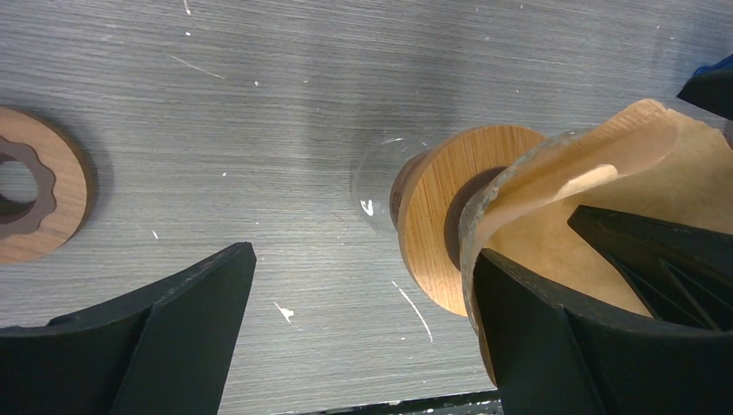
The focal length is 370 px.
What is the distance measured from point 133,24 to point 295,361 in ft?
0.953

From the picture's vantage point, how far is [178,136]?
0.274 metres

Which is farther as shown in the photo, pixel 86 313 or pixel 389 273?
pixel 389 273

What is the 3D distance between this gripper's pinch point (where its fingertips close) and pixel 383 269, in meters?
0.190

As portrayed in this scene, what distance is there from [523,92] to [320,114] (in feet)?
0.608

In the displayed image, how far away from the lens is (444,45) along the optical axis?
0.310 meters

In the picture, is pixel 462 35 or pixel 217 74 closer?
pixel 217 74

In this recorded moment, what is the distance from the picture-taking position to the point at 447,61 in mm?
313

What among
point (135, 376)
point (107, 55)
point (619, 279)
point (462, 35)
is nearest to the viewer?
point (135, 376)

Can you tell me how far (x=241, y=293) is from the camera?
0.136 meters

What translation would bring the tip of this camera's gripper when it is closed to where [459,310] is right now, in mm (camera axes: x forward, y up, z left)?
(40, -33, -50)

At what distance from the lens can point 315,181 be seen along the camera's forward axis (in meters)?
0.305

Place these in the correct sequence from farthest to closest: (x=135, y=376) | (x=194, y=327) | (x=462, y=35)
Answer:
(x=462, y=35) → (x=194, y=327) → (x=135, y=376)

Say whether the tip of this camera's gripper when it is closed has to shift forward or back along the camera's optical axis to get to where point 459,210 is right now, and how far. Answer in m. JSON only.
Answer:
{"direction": "forward", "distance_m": 0.030}

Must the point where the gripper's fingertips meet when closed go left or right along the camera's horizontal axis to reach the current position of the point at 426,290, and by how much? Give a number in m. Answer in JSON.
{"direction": "right", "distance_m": 0.032}

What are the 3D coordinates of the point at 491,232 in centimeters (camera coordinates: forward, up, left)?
(12.2, -0.7, -4.1)

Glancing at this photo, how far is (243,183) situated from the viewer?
11.48 inches

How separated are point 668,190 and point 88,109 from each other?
1.092ft

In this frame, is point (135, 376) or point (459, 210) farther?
point (459, 210)

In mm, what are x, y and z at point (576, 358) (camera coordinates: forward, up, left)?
(75, -30, -43)

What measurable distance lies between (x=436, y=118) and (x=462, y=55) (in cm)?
5.7

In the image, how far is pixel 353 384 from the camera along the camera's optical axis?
1.152 ft

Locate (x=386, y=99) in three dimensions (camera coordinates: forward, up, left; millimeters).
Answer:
(306, 90, -17)

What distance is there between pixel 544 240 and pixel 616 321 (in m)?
0.097

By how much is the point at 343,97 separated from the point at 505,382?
9.47 inches

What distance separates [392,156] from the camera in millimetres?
318

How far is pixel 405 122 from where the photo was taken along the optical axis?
314mm
